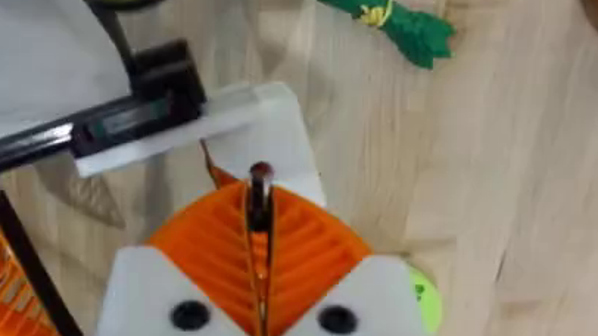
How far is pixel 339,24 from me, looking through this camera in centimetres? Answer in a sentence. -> Pixel 339,24 lies at roughly 37.9 centimetres from the camera.
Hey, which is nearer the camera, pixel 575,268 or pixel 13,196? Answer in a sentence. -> The nearer to the camera, of pixel 575,268 and pixel 13,196, is pixel 13,196.
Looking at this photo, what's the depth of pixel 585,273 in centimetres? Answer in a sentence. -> Pixel 585,273 has a depth from the camera of 49.1 centimetres.
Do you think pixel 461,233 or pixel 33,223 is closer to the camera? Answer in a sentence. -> Of pixel 461,233 and pixel 33,223, the one in front from the camera's view is pixel 33,223.
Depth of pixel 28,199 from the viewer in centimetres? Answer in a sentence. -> From the look of it, pixel 28,199 is 38.7 centimetres from the camera.
